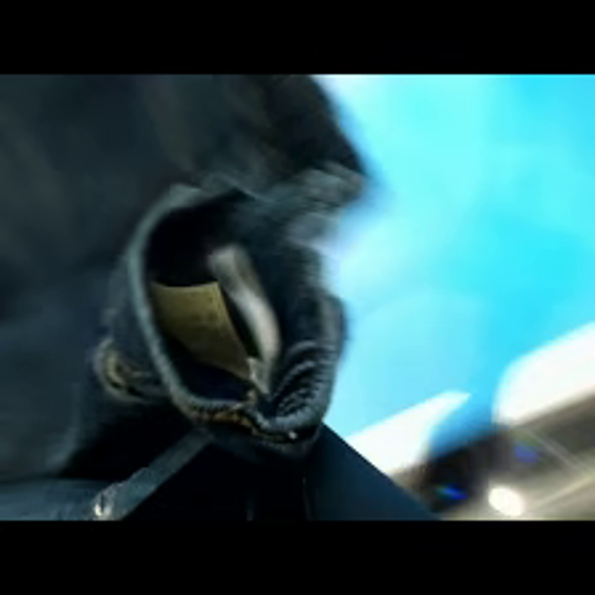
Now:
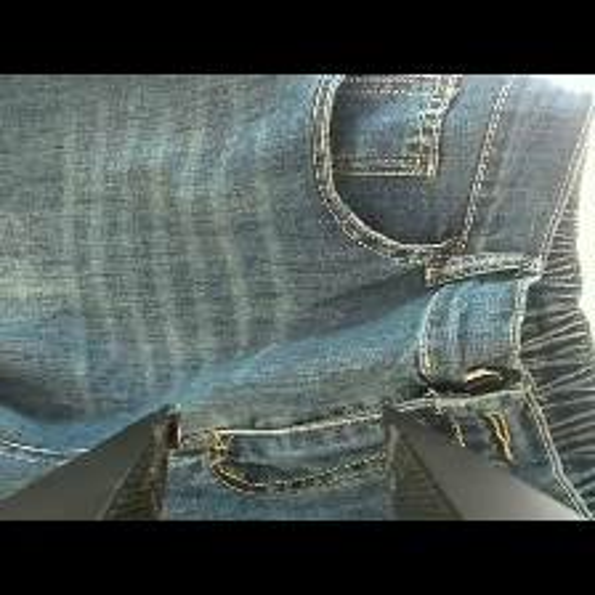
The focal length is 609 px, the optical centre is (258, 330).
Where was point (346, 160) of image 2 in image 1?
out of view
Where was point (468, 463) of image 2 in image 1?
on the gripper
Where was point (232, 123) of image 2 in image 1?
out of view
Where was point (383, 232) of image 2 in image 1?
out of view
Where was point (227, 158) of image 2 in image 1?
out of view
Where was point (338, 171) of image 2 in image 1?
out of view
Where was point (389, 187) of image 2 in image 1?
out of view
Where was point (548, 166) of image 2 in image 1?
out of view
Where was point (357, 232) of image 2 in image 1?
out of view
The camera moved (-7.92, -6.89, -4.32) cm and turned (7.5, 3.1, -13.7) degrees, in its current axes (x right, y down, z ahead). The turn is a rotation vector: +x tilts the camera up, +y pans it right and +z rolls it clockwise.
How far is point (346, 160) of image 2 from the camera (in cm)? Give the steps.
Match in image 1: out of view, so can't triangulate
Depth ≈ 30.1 cm
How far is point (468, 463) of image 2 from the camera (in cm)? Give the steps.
Match in image 1: it moves with the camera, so can't triangulate
Depth ≈ 14.1 cm
